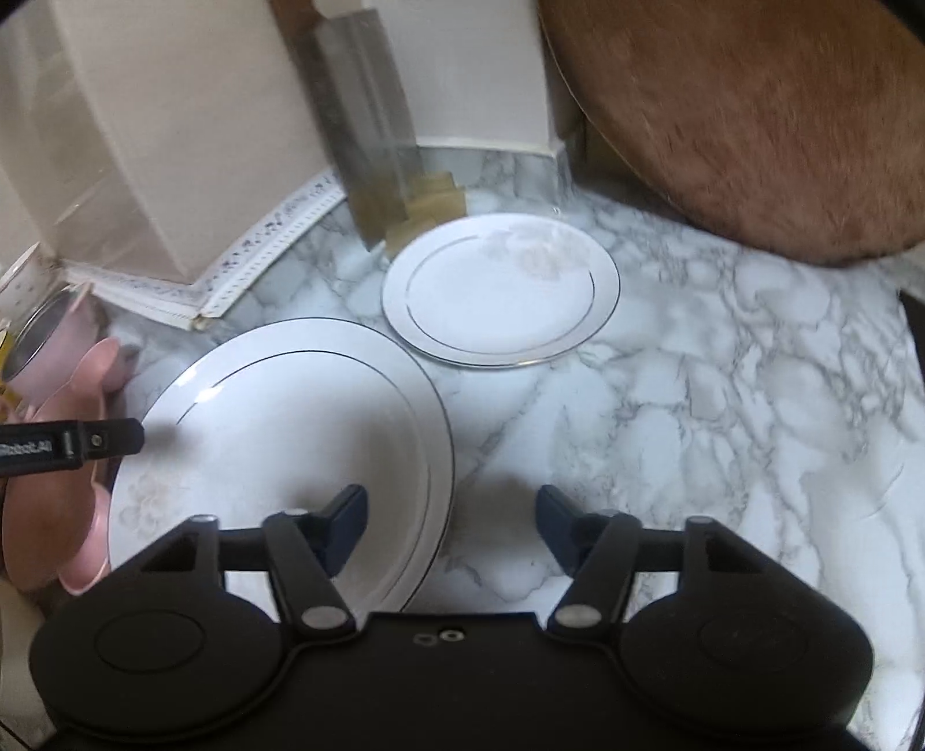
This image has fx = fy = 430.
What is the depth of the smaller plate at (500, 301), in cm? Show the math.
True size ≈ 15.6 cm
Edges: (382, 290), (620, 290)
Size in pixels = 620 - 382 = 238 px
Distance = focal length * true size / size in pixels = 430 * 15.6 / 238 = 28.2 cm
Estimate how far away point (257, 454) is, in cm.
23.2
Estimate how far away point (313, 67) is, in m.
0.222
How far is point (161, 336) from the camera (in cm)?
29.1
